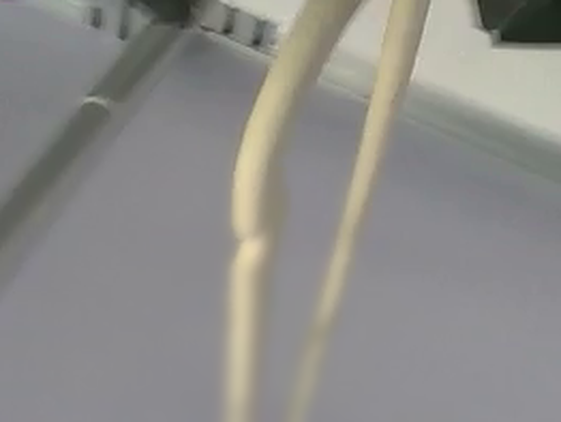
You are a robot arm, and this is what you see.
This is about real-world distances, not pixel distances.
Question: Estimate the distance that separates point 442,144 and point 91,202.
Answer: Around 33.6 cm

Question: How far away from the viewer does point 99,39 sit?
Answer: Around 79.3 cm

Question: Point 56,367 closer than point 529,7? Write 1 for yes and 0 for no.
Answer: 0

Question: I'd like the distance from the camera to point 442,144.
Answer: Around 79.8 cm

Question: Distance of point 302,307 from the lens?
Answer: Around 65.2 cm

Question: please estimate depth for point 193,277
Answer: Around 64.7 cm

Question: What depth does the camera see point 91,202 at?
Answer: Around 67.0 cm

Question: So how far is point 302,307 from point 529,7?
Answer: Around 53.4 cm

